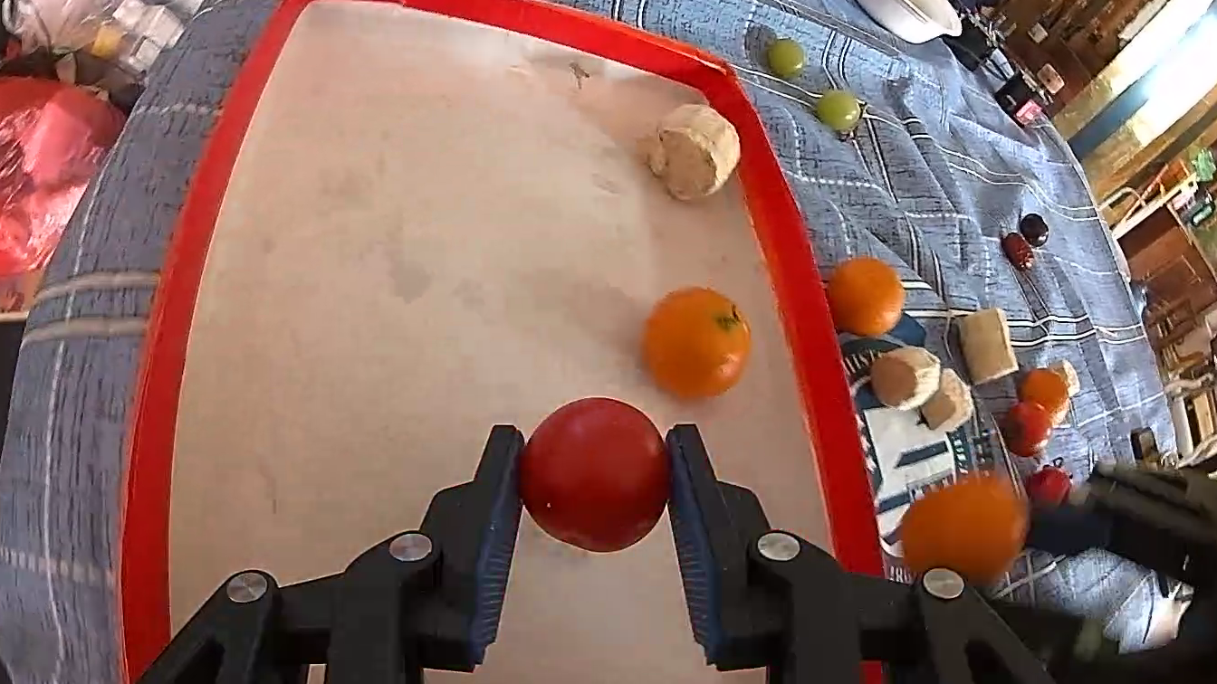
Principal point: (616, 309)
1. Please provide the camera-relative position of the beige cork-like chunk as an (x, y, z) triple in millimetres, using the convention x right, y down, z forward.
(39, -56, 206)
